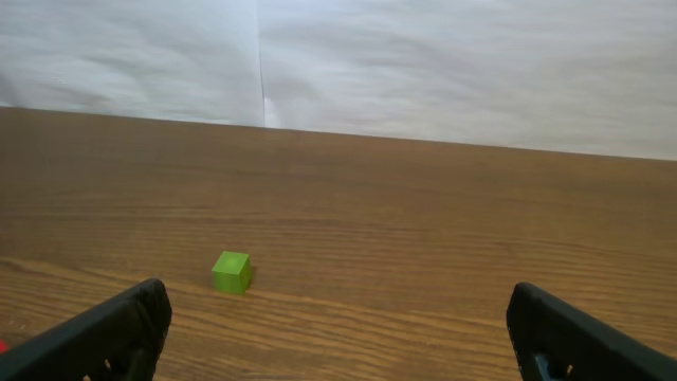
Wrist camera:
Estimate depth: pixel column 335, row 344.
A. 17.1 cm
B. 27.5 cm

B.

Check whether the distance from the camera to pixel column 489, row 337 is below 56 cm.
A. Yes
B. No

A.

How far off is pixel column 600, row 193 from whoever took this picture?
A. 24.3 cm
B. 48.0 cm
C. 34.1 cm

B.

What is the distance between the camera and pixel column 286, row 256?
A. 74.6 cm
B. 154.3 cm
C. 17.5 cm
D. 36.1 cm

D.

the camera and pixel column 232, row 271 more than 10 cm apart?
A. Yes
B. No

A.

